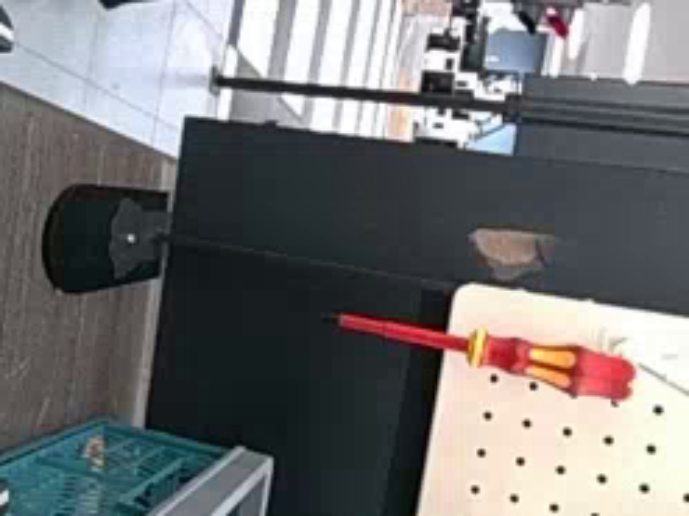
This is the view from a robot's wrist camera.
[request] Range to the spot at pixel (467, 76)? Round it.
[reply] about 505 cm
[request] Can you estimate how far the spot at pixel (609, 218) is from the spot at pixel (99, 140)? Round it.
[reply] about 42 cm
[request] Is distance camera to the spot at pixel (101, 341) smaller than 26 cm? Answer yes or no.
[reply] no
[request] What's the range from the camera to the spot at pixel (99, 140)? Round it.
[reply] about 47 cm
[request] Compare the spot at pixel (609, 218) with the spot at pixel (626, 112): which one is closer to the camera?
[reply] the spot at pixel (609, 218)
